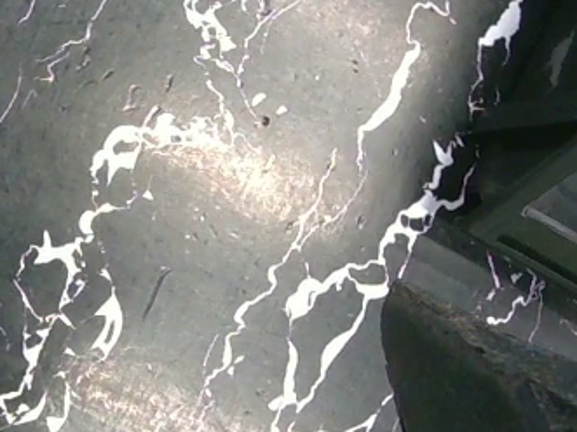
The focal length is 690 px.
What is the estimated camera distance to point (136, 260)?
0.952ft

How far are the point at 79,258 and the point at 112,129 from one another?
57 millimetres

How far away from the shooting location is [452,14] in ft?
1.095

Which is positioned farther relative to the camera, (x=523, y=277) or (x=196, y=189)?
(x=523, y=277)

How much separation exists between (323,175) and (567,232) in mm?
104

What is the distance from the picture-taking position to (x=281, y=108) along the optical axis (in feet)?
1.011

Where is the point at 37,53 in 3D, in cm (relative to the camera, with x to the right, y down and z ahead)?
(-10.4, -6.8, 27.3)

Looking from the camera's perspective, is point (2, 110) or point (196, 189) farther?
point (196, 189)

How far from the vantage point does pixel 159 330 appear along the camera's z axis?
0.295 meters

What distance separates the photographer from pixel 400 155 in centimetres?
32.8

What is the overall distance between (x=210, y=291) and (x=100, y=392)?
0.065 m

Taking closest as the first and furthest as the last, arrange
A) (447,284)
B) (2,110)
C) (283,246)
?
(2,110), (283,246), (447,284)

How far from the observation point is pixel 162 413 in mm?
297

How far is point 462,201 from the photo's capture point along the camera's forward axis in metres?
0.340

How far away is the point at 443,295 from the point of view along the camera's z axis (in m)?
0.339

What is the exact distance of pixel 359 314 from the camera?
1.067 ft

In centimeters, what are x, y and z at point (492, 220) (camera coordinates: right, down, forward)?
(8.4, 0.2, 30.1)

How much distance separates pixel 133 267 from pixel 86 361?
1.78 inches

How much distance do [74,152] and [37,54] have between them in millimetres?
43

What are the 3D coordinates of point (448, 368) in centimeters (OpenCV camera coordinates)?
(2.6, 2.5, 11.7)

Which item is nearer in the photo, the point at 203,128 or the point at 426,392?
the point at 426,392

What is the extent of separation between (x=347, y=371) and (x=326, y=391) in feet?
0.043

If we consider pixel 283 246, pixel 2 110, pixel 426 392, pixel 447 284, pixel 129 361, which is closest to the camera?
pixel 426 392
